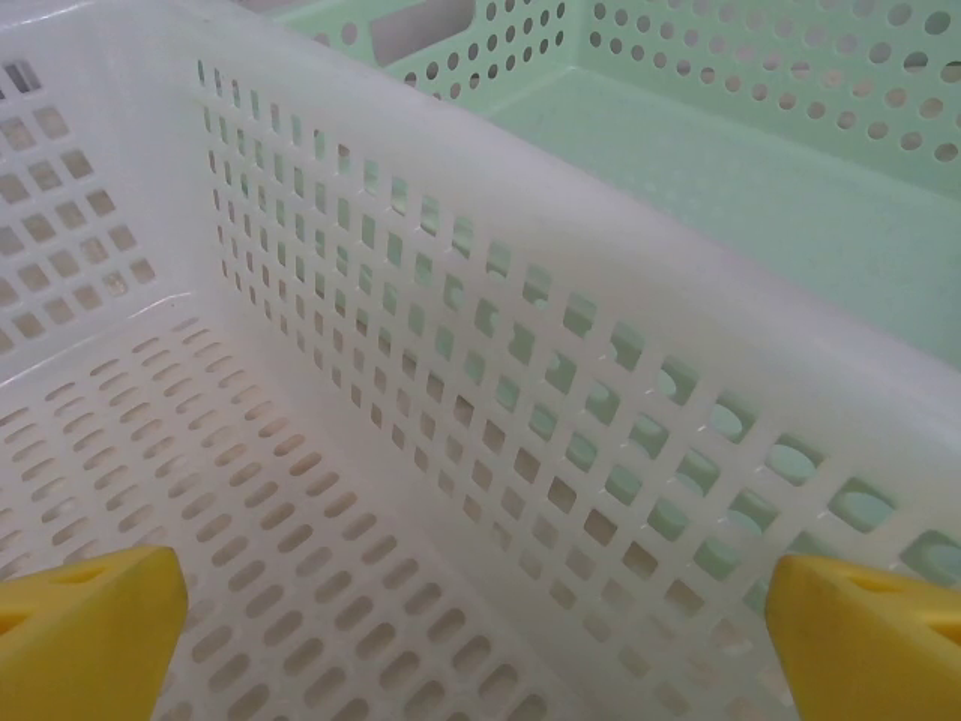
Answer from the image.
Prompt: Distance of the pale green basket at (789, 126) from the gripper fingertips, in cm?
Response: 32.0 cm.

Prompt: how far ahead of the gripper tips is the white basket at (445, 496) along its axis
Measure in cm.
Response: 6.9 cm.

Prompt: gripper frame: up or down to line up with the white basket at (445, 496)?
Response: Down.

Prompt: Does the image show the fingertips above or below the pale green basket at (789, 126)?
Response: Below.

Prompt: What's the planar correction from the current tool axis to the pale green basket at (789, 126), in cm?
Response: Right by 16.7 cm and up by 4.9 cm.

